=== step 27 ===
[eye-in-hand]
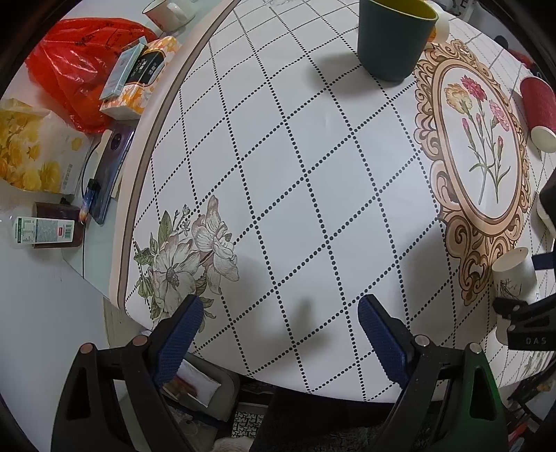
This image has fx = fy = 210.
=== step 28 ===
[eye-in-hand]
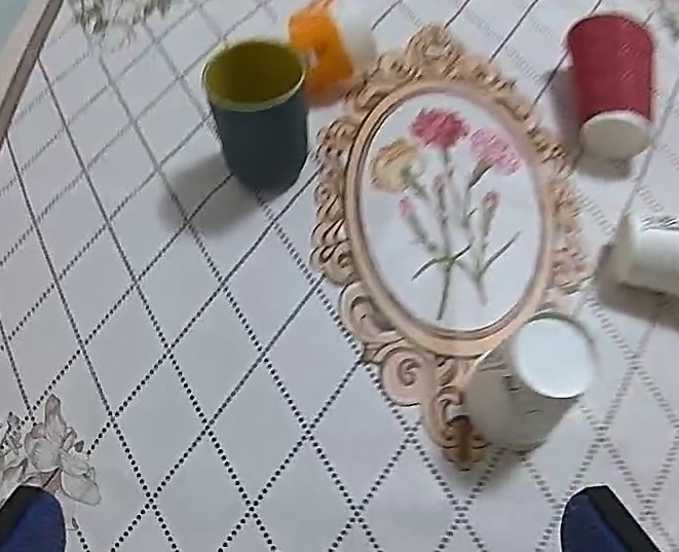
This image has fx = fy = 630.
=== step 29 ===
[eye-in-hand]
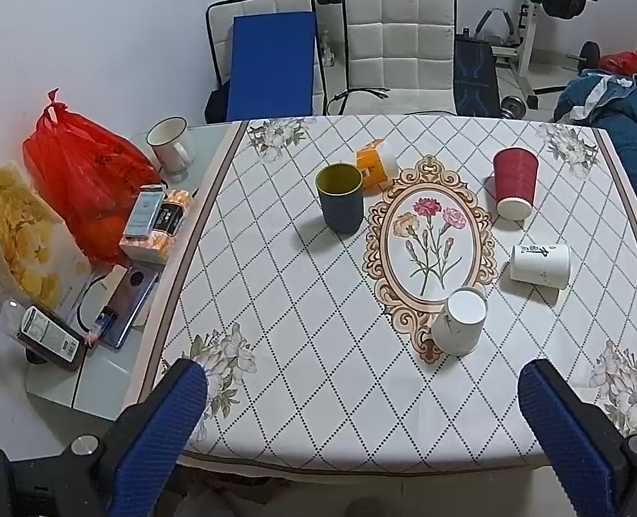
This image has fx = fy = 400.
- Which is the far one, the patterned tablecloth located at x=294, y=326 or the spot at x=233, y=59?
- The spot at x=233, y=59.
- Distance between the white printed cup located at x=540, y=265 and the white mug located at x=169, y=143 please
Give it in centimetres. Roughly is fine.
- Approx. 72 centimetres.
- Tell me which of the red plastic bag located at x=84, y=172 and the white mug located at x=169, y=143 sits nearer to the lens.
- The red plastic bag.
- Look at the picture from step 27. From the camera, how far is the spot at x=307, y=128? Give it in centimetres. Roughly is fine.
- Approx. 19 centimetres.
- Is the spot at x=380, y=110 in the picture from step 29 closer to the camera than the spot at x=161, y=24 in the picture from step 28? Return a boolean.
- False
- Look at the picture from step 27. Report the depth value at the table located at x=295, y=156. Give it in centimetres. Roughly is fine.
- Approx. 19 centimetres.
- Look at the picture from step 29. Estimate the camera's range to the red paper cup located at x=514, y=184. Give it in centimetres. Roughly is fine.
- Approx. 60 centimetres.
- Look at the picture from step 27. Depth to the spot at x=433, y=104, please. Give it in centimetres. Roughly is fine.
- Approx. 16 centimetres.
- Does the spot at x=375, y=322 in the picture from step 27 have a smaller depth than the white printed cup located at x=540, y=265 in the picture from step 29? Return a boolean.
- True
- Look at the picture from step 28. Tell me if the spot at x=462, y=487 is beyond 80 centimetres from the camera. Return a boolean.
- False
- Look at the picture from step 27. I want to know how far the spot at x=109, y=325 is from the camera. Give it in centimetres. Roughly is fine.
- Approx. 47 centimetres.
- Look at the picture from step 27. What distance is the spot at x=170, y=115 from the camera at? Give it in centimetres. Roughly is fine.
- Approx. 22 centimetres.
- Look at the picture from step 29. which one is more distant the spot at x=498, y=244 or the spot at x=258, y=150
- The spot at x=258, y=150.
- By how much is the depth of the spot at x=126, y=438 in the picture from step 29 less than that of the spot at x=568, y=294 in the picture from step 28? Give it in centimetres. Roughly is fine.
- 38 centimetres.
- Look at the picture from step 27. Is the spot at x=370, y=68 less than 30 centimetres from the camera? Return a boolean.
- True
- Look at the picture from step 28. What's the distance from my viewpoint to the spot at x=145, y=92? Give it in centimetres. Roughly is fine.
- Approx. 55 centimetres.
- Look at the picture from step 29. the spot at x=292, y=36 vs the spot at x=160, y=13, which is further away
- The spot at x=292, y=36.
